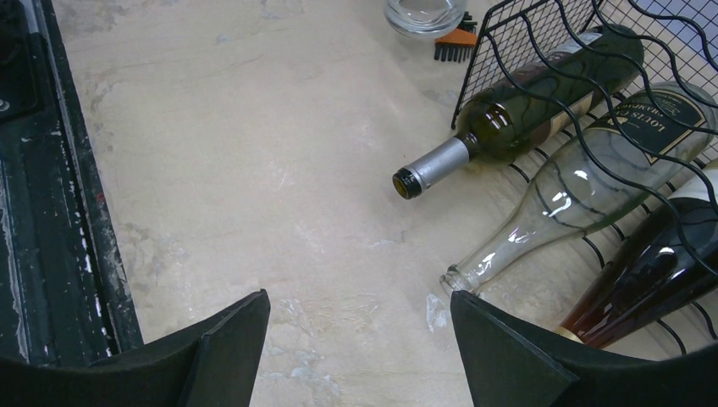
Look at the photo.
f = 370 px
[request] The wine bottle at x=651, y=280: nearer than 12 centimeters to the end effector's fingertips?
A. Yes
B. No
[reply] B
